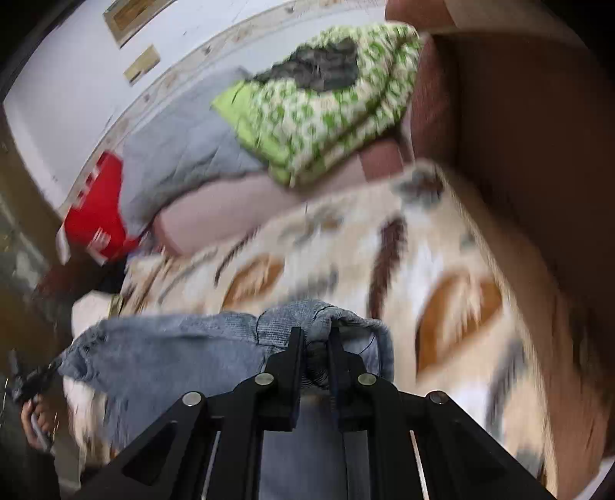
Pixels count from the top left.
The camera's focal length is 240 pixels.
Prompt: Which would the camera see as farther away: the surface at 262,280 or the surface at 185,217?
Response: surface at 185,217

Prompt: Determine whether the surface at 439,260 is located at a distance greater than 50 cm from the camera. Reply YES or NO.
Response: NO.

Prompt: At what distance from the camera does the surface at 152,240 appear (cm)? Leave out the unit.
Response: 70.8

